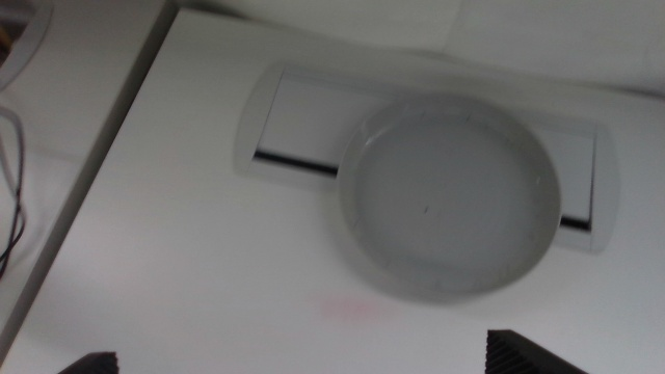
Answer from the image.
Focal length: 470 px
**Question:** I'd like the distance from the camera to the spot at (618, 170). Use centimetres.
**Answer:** Close to 42.6 centimetres.

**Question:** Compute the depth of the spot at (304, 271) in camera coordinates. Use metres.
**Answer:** I'd say 0.412 metres.

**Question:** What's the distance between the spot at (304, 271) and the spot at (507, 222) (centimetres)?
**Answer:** Around 18.3 centimetres.

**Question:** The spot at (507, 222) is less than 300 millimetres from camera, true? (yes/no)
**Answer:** no

